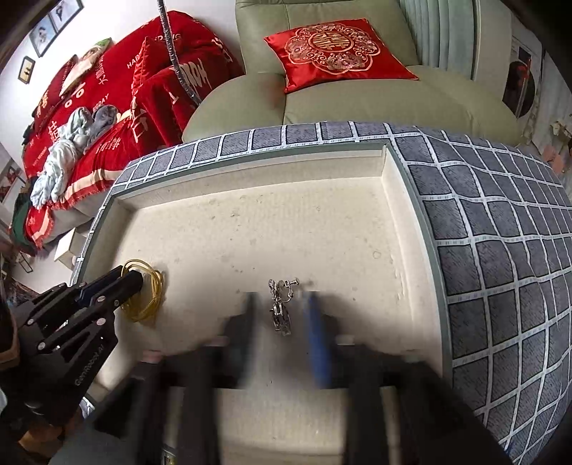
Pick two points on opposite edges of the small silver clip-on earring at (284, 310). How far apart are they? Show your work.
Physical size ≈ 3.5 cm
Opposite edges: (283, 280), (285, 335)
Apparent size = sqrt((285 - 283)^2 + (335 - 280)^2) = 55 px
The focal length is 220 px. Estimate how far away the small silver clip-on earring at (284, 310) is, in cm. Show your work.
Depth = focal length * physical size / apparent size = 220 * 3.5 / 55 = 14.0 cm
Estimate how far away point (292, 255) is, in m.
0.149
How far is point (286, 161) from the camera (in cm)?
16.4
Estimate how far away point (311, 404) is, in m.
0.101
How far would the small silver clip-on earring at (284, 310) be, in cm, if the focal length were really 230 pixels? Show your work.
Depth = focal length * physical size / apparent size = 230 * 3.5 / 55 = 14.6 cm
